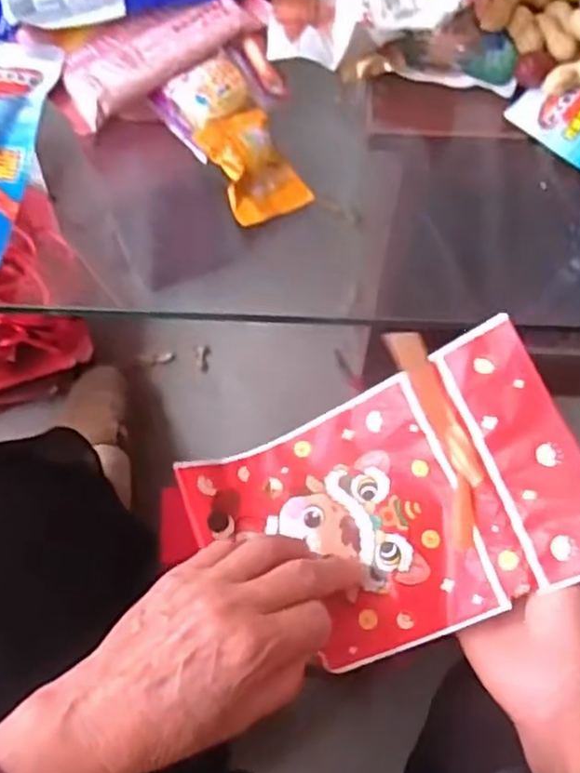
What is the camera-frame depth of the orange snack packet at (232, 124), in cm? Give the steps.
Opposite edges: (198, 65), (295, 212)
Real size parallel to the image plane ≈ 10.3 cm
Size in pixels = sqrt((295 - 198)^2 + (212 - 65)^2) = 176 px
Focal length ≈ 710 px
Depth = focal length * real size / size in pixels = 710 * 10.3 / 176 = 41.6 cm
